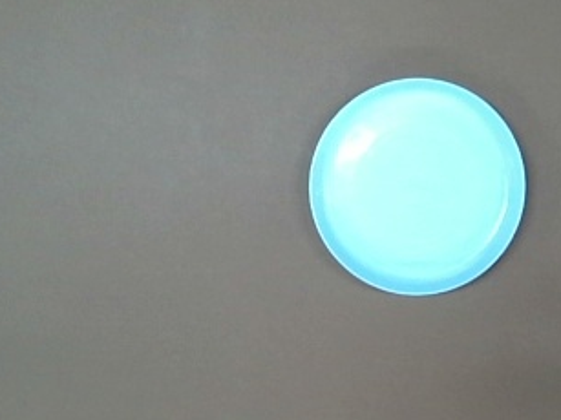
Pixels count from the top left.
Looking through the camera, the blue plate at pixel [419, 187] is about 24.1 in away.
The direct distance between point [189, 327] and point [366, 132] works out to 9.5 in.
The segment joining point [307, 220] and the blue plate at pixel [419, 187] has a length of 4.1 in.
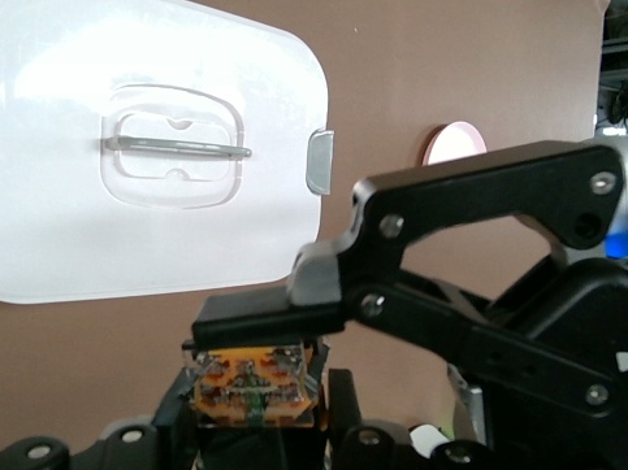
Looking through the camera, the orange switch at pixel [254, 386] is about 4.7 in away.
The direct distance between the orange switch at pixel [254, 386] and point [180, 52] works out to 13.6 in.
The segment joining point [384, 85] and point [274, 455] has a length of 28.3 in.
